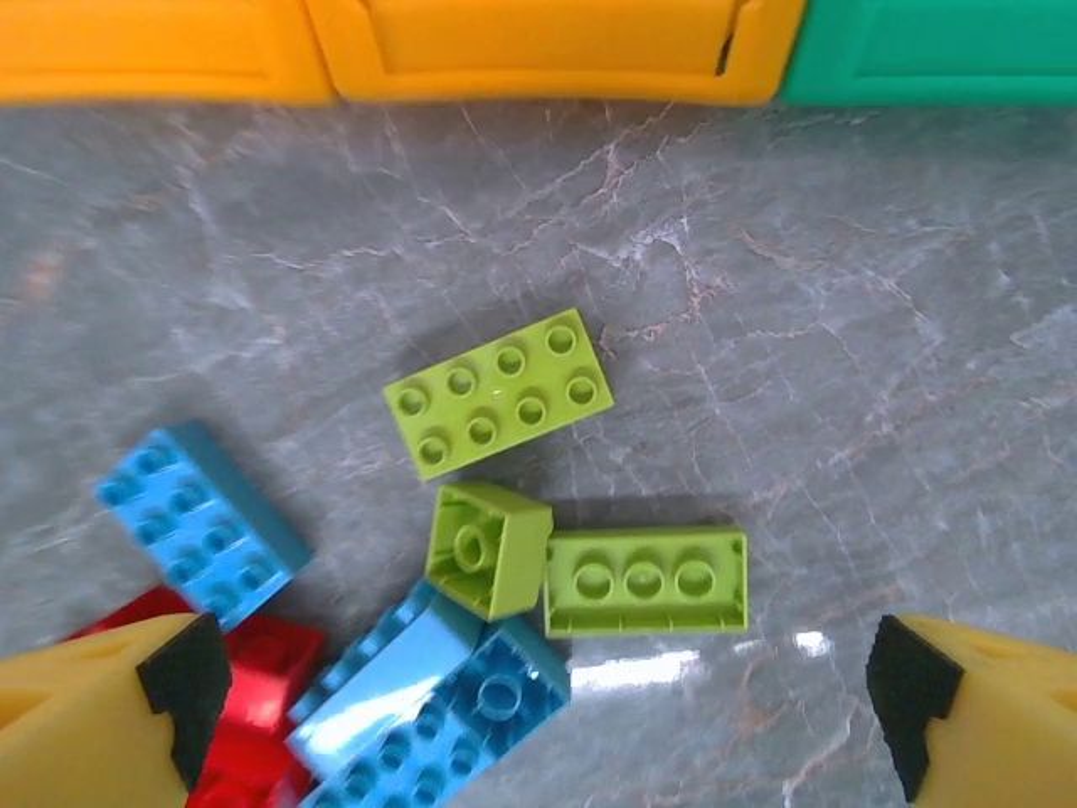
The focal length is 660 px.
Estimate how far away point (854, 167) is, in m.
0.203
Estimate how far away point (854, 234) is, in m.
0.205
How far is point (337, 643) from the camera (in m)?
0.230
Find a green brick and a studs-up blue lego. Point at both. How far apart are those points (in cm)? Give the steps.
Green brick: at (535, 379), depth ≈ 19.6 cm
Studs-up blue lego: at (222, 547), depth ≈ 20.9 cm
Offset in the image plane ≈ 11.3 cm
Depth offset = 20.9 - 19.6 = 1.3 cm
Straight-line distance = √(offset in the image plane² + depth offset²) = √(11.3² + 1.3²) = 11.4 cm
